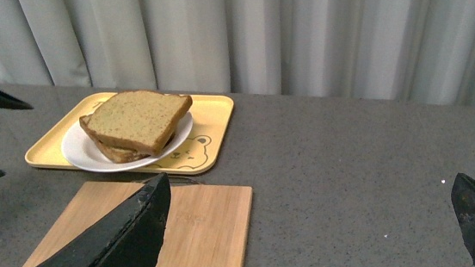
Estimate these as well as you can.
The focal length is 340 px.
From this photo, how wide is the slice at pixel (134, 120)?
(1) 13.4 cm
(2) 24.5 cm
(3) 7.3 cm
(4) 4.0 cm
1
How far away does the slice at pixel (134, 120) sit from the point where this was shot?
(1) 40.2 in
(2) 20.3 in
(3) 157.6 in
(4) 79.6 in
2
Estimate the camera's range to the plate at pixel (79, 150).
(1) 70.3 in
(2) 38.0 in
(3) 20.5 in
3
